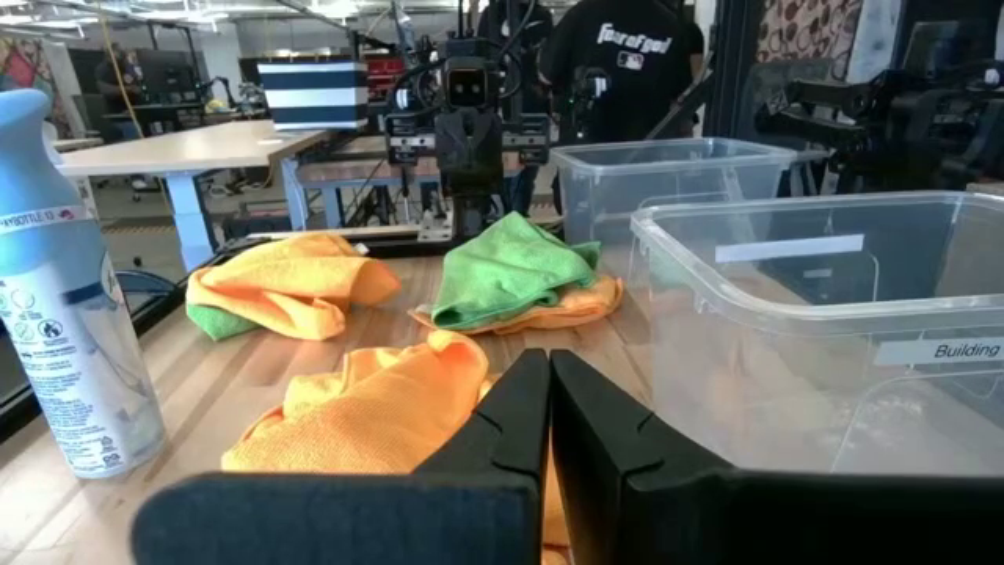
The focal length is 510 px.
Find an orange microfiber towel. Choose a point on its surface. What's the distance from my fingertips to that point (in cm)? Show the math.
Where the fingertips would meet: at (553, 376), depth ~ 11.0 cm
Orange microfiber towel: at (291, 283), depth ~ 54.3 cm
Forward = object depth - fingertip depth = 54.3 - 11.0 = 43.3 cm
Right of the fingertips ~ -24.0 cm
Down from the fingertips ~ -2.3 cm
Total distance = sqrt(forward**2 + right**2 + down**2) = sqrt(43.3**2 + (-24.0)**2 + (-2.3)**2) = 49.6 cm
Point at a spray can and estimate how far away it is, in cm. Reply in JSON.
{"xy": [65, 313], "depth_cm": 30.0}
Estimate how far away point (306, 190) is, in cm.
190.9
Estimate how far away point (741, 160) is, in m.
0.552
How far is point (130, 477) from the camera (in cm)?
34.2
